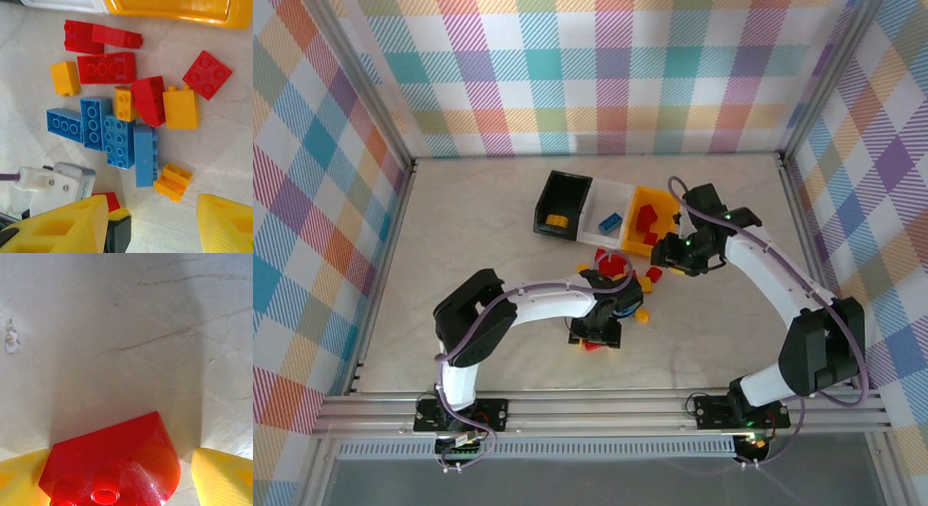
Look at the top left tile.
So if I just push forward from here, do I pass within 3.8 cm of the small yellow lego near [173, 182]?
[1] No [2] Yes
1
If we only count the gripper's forward direction, how far is the small yellow lego near [173, 182] from the fingertips?
[1] 3.5 cm [2] 2.0 cm [3] 10.8 cm [4] 6.1 cm
3
